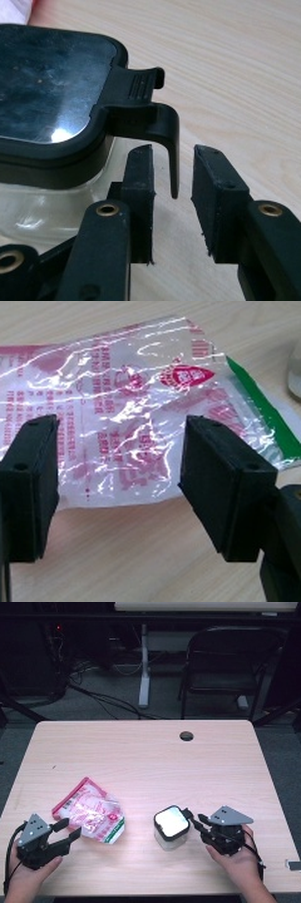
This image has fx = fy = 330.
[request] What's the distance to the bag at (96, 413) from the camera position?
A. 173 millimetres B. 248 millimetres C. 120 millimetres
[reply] A.
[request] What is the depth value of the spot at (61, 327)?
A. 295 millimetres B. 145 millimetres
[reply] A.
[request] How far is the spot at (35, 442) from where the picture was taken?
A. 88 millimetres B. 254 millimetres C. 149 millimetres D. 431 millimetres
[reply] A.
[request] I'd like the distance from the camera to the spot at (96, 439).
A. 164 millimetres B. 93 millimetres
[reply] A.
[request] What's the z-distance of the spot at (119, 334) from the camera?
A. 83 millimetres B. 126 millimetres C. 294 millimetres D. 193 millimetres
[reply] D.
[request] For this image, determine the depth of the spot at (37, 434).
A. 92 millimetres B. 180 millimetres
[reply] A.
